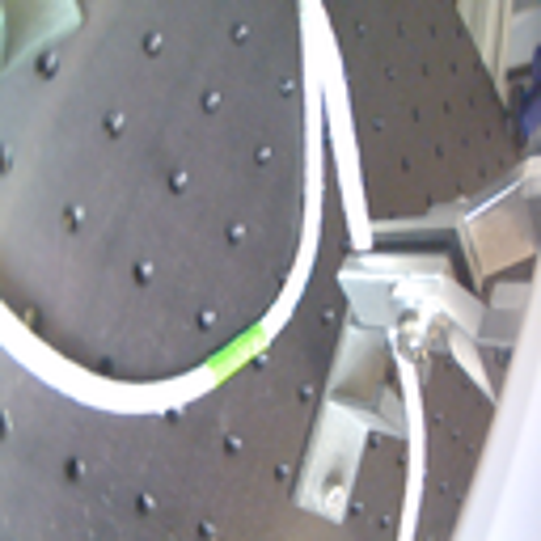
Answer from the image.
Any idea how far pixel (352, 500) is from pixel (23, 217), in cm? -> My estimate is 15.9 centimeters.
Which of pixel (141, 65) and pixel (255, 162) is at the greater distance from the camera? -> It would be pixel (255, 162).
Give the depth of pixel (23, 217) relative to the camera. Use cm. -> Approximately 11.1 centimeters.
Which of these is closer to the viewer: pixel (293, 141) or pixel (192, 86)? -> The closer one is pixel (192, 86).
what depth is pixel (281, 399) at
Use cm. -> Its depth is about 16.4 centimeters.
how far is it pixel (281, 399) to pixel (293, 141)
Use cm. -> Approximately 7.4 centimeters.
